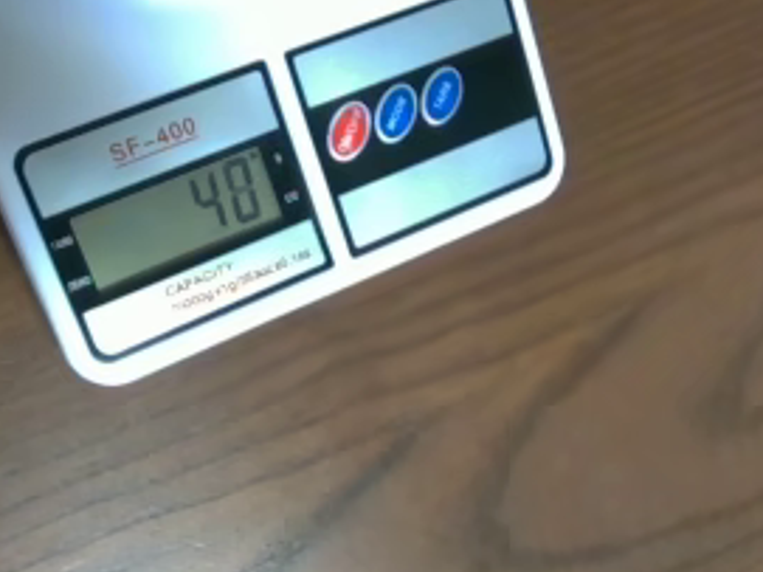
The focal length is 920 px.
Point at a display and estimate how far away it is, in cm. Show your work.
Pixel: (212, 204)
Edges: (82, 255), (271, 182)
Size in the image = √((271 - 82)² + (255 - 182)²) = 203 px
Physical size ≈ 5.2 cm
Depth = focal length · physical size / size in the image = 920 · 5.2 / 203 = 23.6 cm
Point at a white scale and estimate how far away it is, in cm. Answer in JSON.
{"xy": [243, 57], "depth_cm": 22.7}
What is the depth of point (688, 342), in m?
0.292
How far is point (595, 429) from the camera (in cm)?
28.3
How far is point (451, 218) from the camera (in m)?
0.251
